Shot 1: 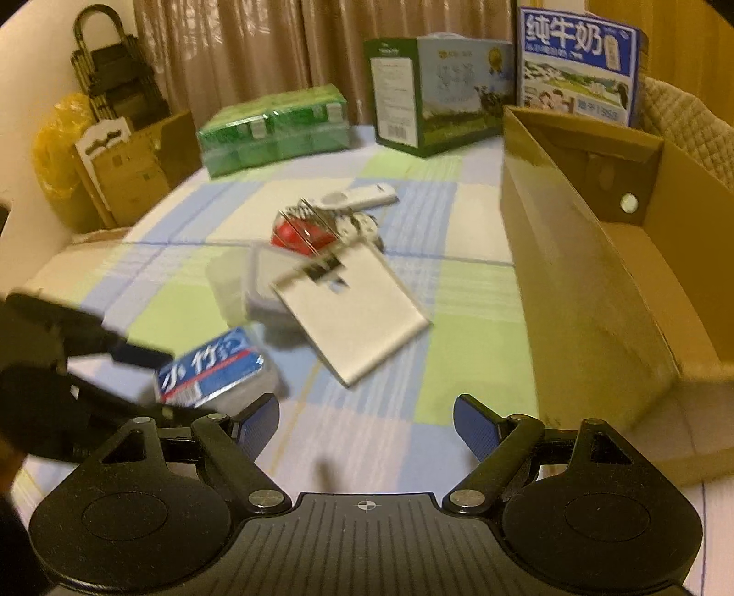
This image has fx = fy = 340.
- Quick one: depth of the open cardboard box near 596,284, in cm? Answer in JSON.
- {"result_cm": 11.9}
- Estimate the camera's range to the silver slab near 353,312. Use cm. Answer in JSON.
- {"result_cm": 24.3}
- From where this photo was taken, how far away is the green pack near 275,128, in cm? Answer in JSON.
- {"result_cm": 50.3}
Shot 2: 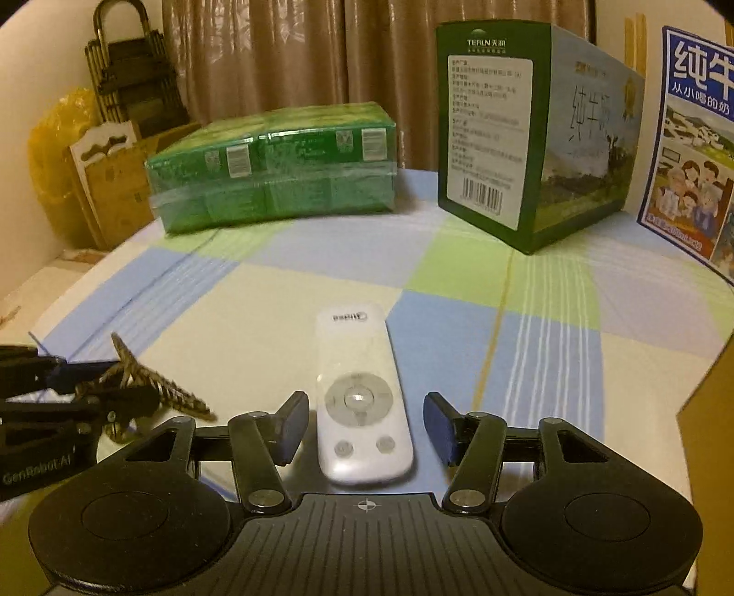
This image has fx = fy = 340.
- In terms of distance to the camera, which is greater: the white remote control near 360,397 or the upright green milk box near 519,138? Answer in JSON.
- {"result": "upright green milk box"}
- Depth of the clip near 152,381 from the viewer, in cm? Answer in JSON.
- {"result_cm": 15.8}
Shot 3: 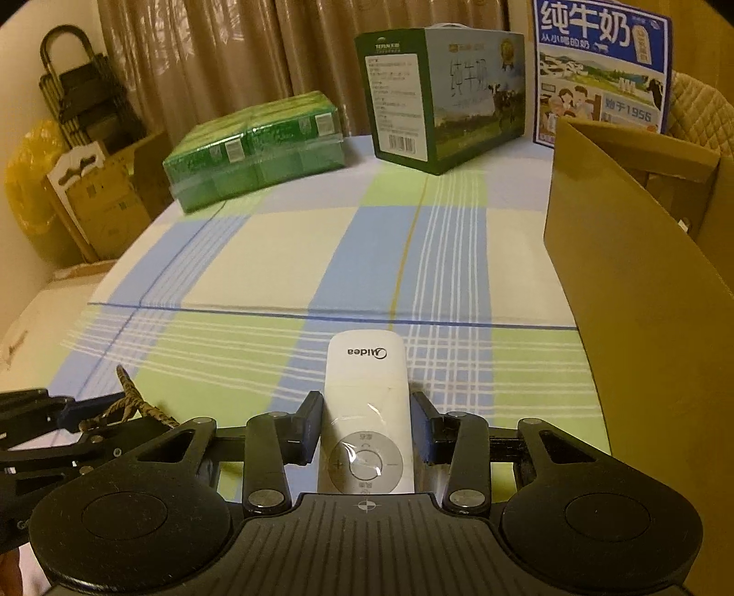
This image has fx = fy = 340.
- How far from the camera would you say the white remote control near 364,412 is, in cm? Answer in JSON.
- {"result_cm": 13.8}
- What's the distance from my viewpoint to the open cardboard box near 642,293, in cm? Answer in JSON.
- {"result_cm": 12.9}
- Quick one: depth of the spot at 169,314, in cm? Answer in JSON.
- {"result_cm": 30.8}
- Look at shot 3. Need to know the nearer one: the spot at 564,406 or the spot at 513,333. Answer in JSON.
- {"result": "spot at 564,406"}
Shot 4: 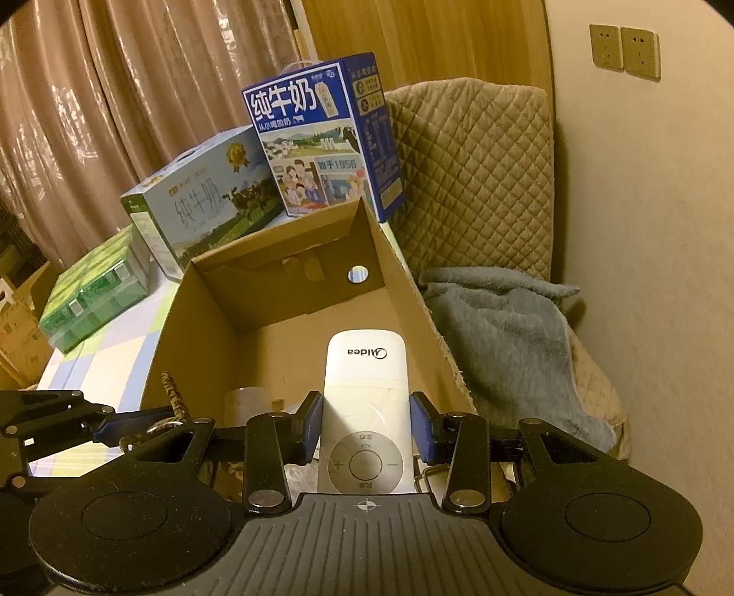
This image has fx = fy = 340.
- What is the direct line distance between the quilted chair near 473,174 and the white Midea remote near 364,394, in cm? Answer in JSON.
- {"result_cm": 61.3}
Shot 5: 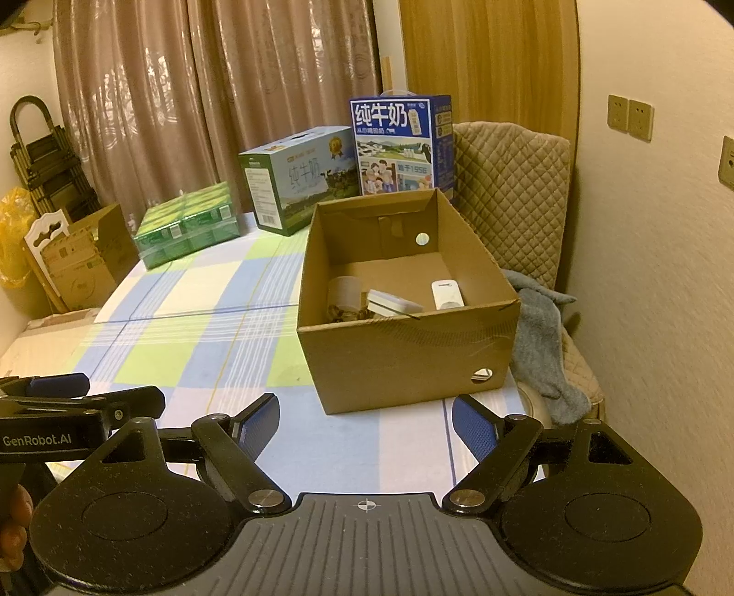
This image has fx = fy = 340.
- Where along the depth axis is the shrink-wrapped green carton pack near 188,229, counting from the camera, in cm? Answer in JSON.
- {"result_cm": 72.5}
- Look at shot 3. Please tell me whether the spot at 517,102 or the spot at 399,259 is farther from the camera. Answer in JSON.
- {"result": "spot at 517,102"}
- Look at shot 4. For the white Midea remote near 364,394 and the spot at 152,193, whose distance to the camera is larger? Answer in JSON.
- {"result": "spot at 152,193"}
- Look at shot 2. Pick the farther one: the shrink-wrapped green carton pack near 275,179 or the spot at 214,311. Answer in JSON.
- {"result": "shrink-wrapped green carton pack near 275,179"}
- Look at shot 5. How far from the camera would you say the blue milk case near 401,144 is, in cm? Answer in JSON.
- {"result_cm": 69.5}
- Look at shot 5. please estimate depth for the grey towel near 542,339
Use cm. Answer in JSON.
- {"result_cm": 77.9}
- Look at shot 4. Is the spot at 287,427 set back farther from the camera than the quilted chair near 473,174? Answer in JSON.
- {"result": false}
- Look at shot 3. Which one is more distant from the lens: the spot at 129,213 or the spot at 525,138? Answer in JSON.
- {"result": "spot at 129,213"}
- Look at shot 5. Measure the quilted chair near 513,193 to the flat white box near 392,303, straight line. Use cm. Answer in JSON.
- {"result_cm": 60.3}
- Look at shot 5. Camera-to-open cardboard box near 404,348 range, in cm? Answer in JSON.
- {"result_cm": 32.4}
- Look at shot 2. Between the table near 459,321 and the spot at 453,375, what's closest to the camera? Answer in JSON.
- {"result": "spot at 453,375"}
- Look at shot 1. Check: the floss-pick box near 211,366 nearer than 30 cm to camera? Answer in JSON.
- {"result": true}
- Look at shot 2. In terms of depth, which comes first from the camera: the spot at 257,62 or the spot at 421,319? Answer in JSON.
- {"result": "spot at 421,319"}
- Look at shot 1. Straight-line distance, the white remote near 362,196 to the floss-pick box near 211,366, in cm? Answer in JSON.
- {"result_cm": 27.4}
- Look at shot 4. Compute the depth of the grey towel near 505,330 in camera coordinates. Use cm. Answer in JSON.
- {"result_cm": 63.0}
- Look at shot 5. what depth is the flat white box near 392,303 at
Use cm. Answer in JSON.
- {"result_cm": 44.3}
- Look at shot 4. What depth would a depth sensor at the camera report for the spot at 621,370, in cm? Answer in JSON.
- {"result_cm": 65.4}
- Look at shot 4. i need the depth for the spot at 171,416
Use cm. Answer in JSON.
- {"result_cm": 17.1}
